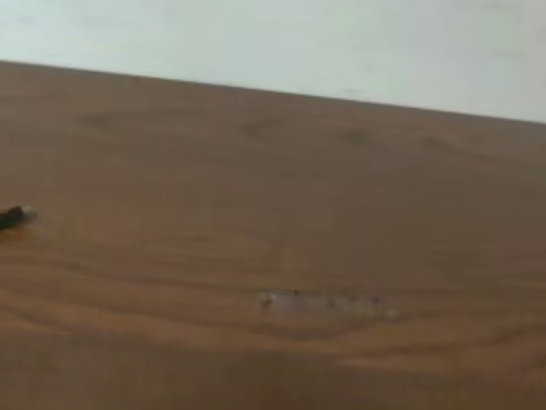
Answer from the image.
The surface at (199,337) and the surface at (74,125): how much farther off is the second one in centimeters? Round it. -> Approximately 17 cm.
